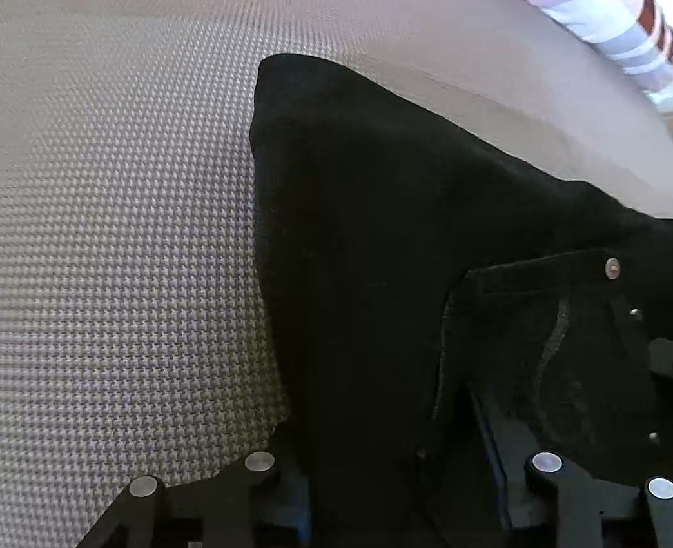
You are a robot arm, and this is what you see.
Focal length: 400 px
Along the camera's viewing axis, the surface at column 231, row 309 is 132 mm out.
The direct distance between the surface at column 239, row 154 and the beige woven bed cover at column 65, row 207 works out to 71 mm.
In this image, the depth of the surface at column 157, row 189 is roughly 133 mm.
The nearer to the camera, of the surface at column 415, row 16 and the beige woven bed cover at column 65, row 207, is the beige woven bed cover at column 65, row 207.
Comparing the surface at column 628, row 62 with the surface at column 151, row 142, the nearer to the camera is the surface at column 151, row 142.
